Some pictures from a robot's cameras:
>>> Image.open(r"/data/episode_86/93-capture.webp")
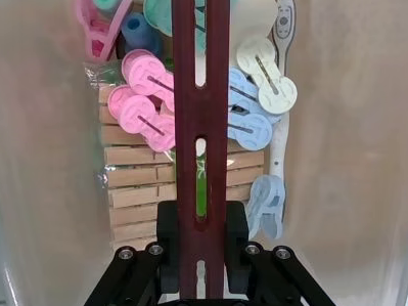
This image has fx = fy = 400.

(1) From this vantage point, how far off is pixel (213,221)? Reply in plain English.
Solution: The camera sees pixel (213,221) at a depth of 0.161 m.
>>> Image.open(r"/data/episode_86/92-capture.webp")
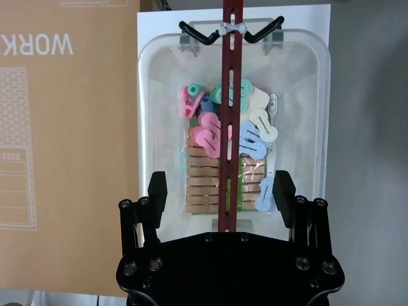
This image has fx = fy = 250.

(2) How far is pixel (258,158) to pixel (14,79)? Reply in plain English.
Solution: As the crow flies, pixel (258,158) to pixel (14,79) is 0.479 m.
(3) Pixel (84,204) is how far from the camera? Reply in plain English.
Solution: The photo places pixel (84,204) at a depth of 0.492 m.
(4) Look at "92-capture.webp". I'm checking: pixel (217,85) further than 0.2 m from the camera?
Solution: Yes.
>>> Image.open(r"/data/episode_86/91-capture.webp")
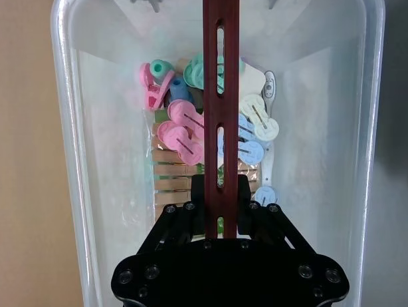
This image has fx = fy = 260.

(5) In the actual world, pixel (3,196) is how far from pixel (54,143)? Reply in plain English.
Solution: Going straight from pixel (3,196) to pixel (54,143) covers 0.119 m.
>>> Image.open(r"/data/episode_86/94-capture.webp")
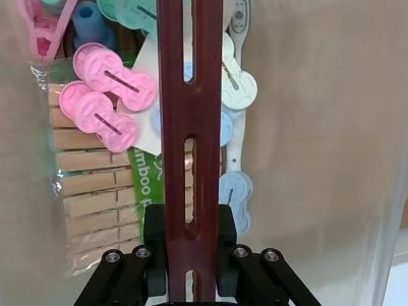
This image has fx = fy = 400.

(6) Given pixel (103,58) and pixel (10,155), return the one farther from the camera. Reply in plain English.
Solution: Checking pixel (103,58) against pixel (10,155), the farther from the camera turns out to be pixel (10,155).
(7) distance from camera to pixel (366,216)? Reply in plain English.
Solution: As far as I can tell, pixel (366,216) is 0.393 m from the camera.
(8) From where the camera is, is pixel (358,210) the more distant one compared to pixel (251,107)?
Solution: Yes.
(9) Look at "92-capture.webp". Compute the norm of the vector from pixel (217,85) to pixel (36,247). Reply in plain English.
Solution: distance from pixel (217,85) to pixel (36,247) is roughly 0.489 m
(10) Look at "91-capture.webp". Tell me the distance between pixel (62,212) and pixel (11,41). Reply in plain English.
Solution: The direct distance between pixel (62,212) and pixel (11,41) works out to 0.246 m.
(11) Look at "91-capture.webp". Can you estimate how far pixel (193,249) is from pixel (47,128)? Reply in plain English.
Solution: The Euclidean distance from pixel (47,128) to pixel (193,249) measures 0.339 m.
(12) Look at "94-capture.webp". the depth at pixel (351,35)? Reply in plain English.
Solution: Along the camera's viewing axis, pixel (351,35) is 0.328 m out.
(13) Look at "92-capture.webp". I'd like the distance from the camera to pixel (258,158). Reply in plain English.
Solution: From where the picture was taken, pixel (258,158) is about 0.368 m away.
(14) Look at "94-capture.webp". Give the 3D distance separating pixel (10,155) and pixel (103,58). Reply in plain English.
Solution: The 3D distance between pixel (10,155) and pixel (103,58) comes to 0.129 m.
